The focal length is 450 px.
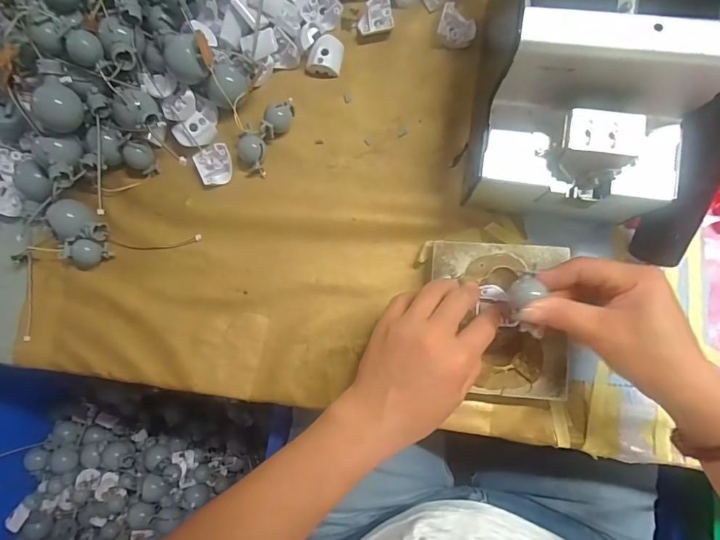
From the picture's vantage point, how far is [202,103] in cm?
40.5

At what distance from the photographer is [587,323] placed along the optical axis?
0.922 feet

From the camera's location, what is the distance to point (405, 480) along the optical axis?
1.469 ft

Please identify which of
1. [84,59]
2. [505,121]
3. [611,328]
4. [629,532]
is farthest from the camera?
[629,532]

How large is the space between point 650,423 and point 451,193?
0.24 m

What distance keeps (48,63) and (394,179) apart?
30.0 centimetres

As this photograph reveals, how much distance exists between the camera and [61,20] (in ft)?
1.13

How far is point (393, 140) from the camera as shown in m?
0.40

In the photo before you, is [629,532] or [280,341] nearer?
[280,341]

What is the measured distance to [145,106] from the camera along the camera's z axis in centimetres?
37.3

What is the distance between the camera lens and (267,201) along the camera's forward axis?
0.40 metres

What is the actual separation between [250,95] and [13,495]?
68.9 centimetres

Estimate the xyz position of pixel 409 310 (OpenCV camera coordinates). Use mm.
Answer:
(33, 28, 303)

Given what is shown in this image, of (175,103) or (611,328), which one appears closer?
(611,328)

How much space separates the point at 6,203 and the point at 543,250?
489 millimetres

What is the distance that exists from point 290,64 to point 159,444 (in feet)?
1.82

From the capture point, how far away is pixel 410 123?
40.1cm

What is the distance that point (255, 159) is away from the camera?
0.39 m

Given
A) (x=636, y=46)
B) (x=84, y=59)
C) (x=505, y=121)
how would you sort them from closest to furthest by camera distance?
(x=636, y=46), (x=505, y=121), (x=84, y=59)

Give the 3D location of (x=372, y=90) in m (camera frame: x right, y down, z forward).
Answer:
(0.011, -0.164, 0.409)

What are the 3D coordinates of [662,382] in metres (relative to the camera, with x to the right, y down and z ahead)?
(0.178, 0.066, 0.273)

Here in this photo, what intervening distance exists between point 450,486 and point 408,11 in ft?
1.55

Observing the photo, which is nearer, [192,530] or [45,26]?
[192,530]
